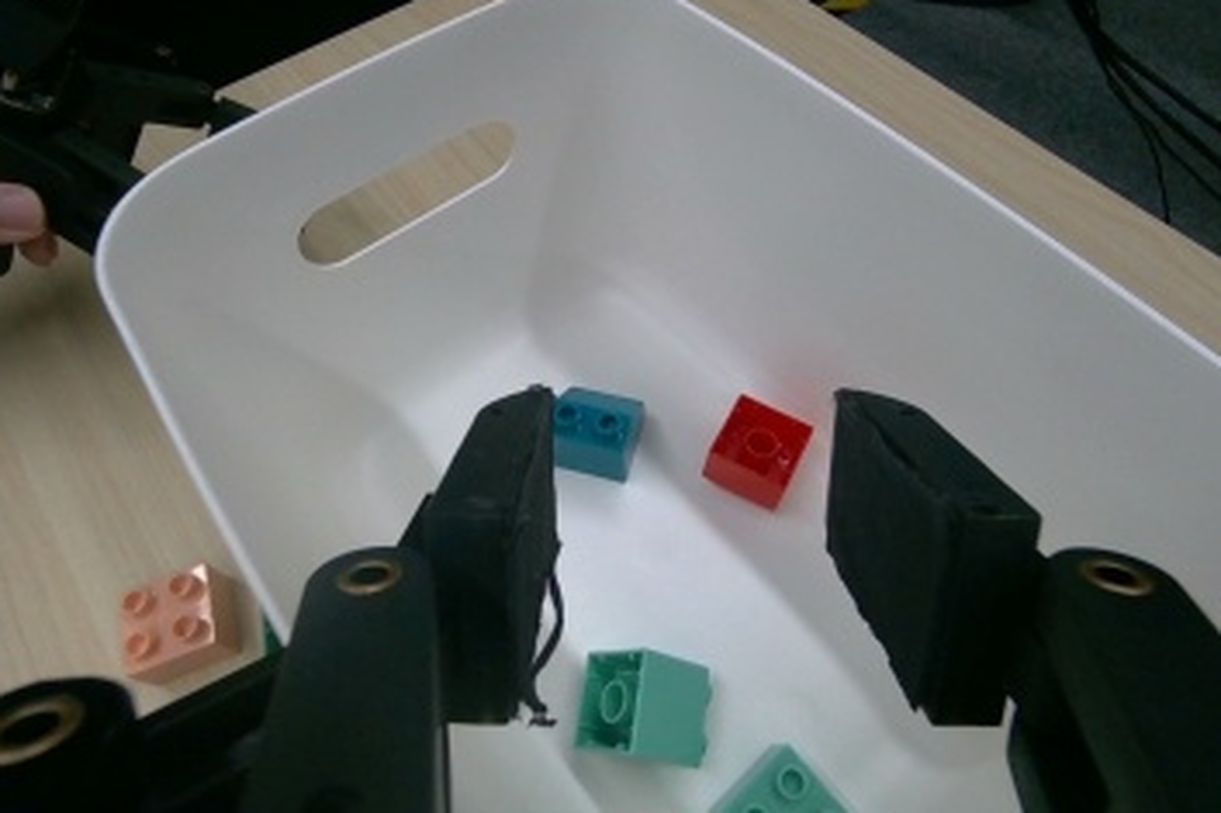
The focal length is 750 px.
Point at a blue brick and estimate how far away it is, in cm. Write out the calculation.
Location: (600, 430)
Edges: (586, 472), (602, 391)
Size in pixels = √((602 - 586)² + (472 - 391)²) = 83 px
Real size ≈ 3.3 cm
Depth = focal length × real size / size in pixels = 750 × 3.3 / 83 = 29.8 cm
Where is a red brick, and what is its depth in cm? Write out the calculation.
Location: (759, 451)
Edges: (736, 496), (775, 411)
Size in pixels = √((775 - 736)² + (496 - 411)²) = 94 px
Real size ≈ 3.7 cm
Depth = focal length × real size / size in pixels = 750 × 3.7 / 94 = 29.5 cm
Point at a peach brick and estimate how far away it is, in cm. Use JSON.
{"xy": [185, 620], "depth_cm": 26.2}
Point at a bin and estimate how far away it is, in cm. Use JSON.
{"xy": [676, 174], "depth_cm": 27.7}
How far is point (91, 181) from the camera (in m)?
0.272
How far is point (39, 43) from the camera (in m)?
0.251
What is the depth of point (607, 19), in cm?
24.3
